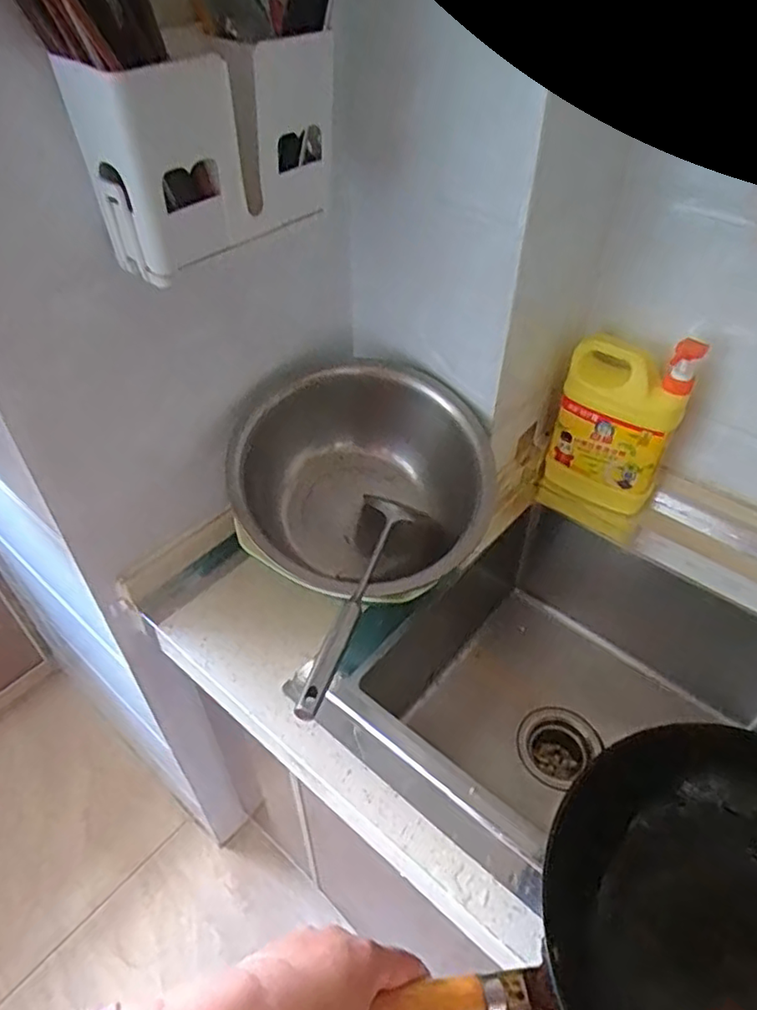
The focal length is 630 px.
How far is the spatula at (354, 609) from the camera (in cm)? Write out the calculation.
Opposite edges: (384, 498), (310, 721)
Physical size ≈ 23.8 cm
Size in pixels = √((384 − 310)² + (721 − 498)²) = 235 px
Distance = focal length × physical size ÷ size in pixels = 630 × 23.8 ÷ 235 = 63.8 cm
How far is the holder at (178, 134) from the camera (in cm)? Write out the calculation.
Opposite edges: (52, 74), (333, 74)
Physical size ≈ 22.2 cm
Size in pixels = 333 − 52 = 281 px
Distance = focal length × physical size ÷ size in pixels = 630 × 22.2 ÷ 281 = 49.8 cm
